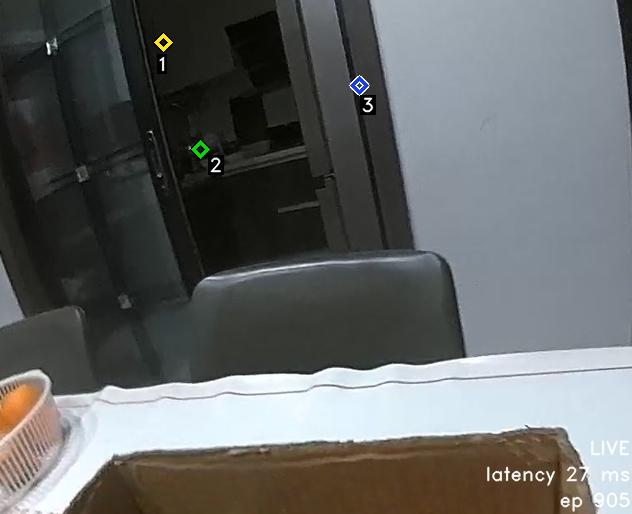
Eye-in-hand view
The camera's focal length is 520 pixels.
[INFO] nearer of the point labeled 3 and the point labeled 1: point labeled 3
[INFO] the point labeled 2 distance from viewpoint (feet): 12
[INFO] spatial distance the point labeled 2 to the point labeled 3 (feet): 9
